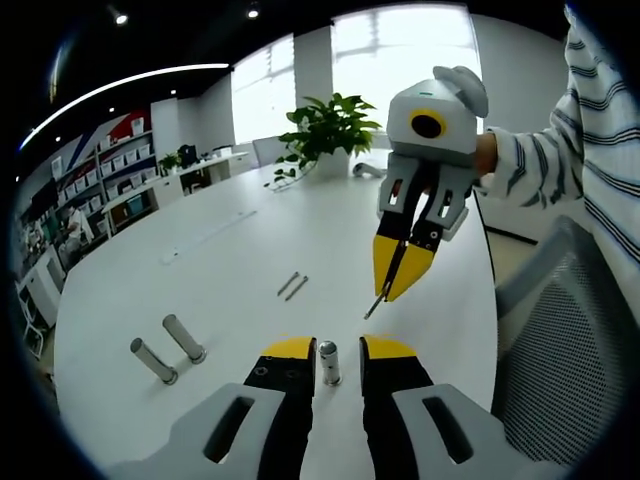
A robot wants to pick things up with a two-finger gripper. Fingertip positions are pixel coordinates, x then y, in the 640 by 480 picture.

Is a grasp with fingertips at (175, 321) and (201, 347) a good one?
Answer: Yes

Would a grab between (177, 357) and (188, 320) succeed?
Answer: Yes

